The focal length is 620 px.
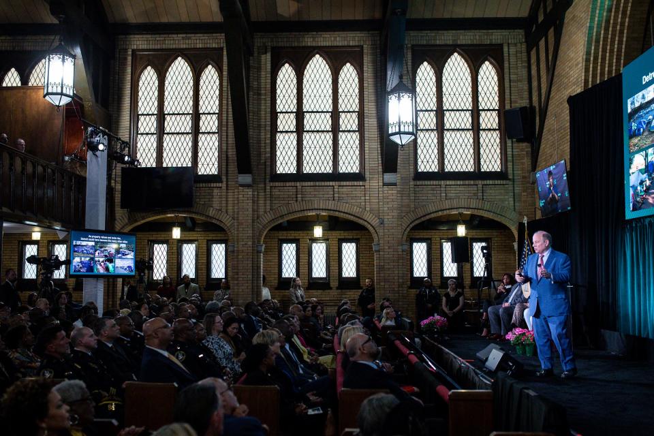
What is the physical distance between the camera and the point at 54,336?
504 centimetres

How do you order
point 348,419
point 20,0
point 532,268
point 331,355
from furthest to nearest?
point 20,0 > point 331,355 > point 532,268 > point 348,419

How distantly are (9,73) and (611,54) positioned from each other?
14.4 meters

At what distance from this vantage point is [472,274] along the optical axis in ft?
58.3

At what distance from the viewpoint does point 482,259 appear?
701 inches

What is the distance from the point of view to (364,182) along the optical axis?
52.0 feet

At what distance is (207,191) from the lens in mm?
15883

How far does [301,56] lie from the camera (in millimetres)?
16297

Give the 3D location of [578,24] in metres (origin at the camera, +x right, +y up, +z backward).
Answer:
(5.07, 3.91, -12.55)

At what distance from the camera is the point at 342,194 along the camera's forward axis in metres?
15.9

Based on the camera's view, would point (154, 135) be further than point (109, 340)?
Yes

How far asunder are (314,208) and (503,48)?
643 centimetres

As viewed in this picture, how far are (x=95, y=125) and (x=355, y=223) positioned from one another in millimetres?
7488

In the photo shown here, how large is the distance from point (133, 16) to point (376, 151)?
7237 millimetres

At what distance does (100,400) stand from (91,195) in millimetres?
10353

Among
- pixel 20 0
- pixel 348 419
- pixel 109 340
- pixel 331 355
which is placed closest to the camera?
pixel 348 419

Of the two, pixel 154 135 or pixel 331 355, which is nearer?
pixel 331 355

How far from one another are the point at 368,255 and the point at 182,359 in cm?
1266

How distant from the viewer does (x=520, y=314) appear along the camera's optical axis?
11.8 metres

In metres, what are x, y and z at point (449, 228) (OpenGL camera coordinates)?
(3.51, -0.30, -17.72)

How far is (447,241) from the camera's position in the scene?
58.7 feet

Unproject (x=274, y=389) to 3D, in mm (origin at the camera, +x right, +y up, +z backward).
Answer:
(-392, -1273, -4617)

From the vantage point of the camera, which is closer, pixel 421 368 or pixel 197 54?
pixel 421 368
